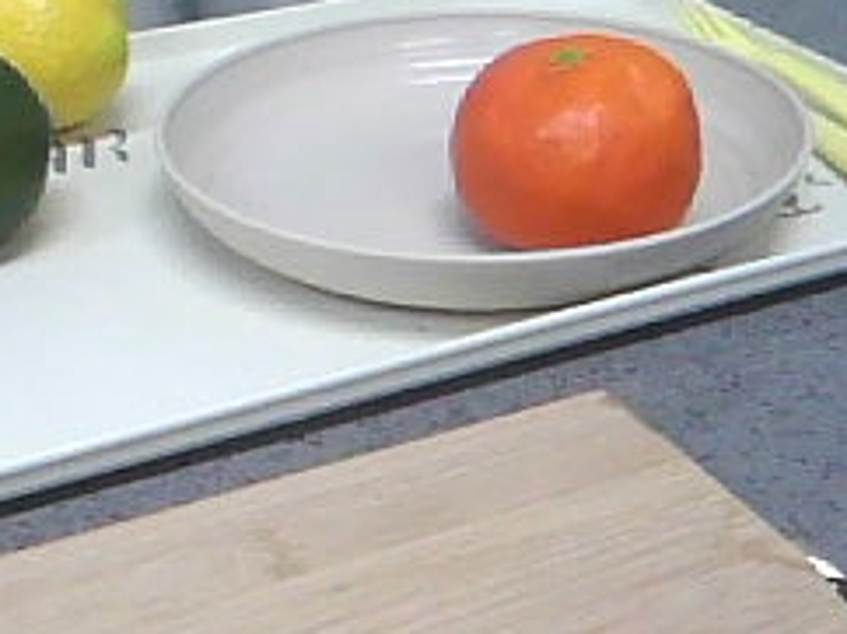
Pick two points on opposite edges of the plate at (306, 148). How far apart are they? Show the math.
Actual span ≈ 19.2 cm
Edge pixels: (162, 161), (806, 161)
Span in the image = 806 - 162 = 644 px
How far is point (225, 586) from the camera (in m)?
0.347
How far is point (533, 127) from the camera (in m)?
0.461
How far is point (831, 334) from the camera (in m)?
0.467
